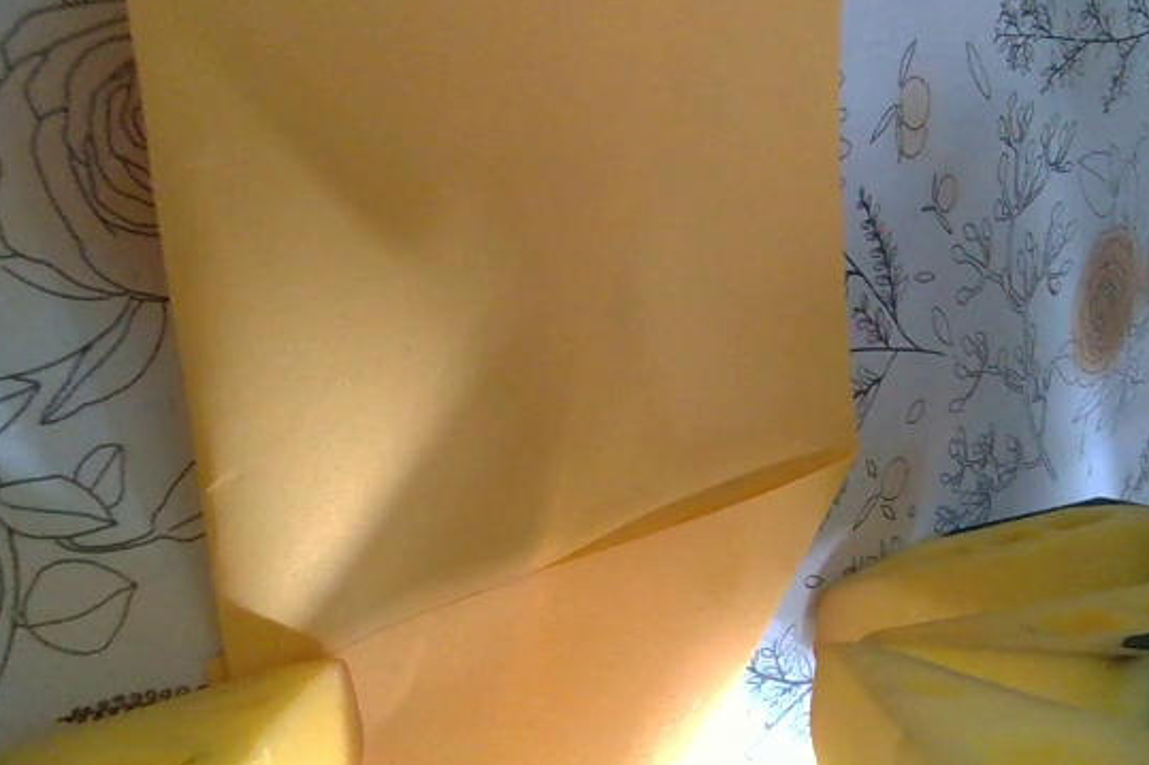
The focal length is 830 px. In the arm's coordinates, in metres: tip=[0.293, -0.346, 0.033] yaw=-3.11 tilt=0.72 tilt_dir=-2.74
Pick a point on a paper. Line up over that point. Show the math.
Paper: at (493, 258)
Spot straight below the gripper: (511, 645)
Gap right in the image ~ -0.001 m
Gap up in the image ~ 0.048 m
Image right, in the arm's axes = (cos(yaw), sin(yaw)) = (cos(-3.11), sin(-3.11)) = (-1.000, -0.032)
Image up, in the arm's axes = (-sin(yaw), cos(yaw)) = (0.032, -1.000)
Move = gap right * image right + gap up * image up = -0.001 * (-1.000, -0.032) + 0.048 * (0.032, -1.000) = (0.003, -0.048) m
Target = tip + move = (0.293, -0.346) + (0.003, -0.048) = (0.296, -0.394) m
Length of the move = sqrt(0.003**2 + (-0.048)**2) = 0.048 m
Lined up to begin with (within 0.02 m)? 0.048 >= 0.02, so no
